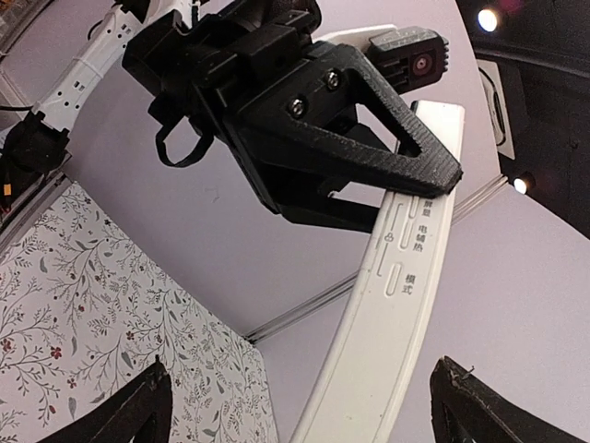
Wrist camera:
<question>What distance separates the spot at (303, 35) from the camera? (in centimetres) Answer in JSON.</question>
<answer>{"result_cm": 12.4}</answer>
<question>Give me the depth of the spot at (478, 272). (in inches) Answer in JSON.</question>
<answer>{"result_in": 28.0}</answer>
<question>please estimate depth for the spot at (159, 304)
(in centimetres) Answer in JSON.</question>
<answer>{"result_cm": 60.3}</answer>
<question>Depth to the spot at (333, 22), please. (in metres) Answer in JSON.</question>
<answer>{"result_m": 0.548}</answer>
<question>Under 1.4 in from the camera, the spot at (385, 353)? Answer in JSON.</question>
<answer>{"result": false}</answer>
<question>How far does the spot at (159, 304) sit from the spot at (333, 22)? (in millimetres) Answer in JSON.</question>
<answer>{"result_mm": 681}</answer>
